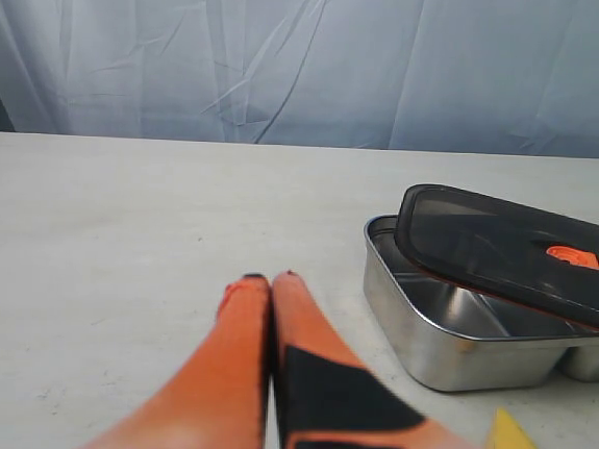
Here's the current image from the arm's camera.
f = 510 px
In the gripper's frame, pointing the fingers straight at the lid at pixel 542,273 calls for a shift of 17 cm to the right and 10 cm down.
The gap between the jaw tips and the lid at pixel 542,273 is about 27 cm.
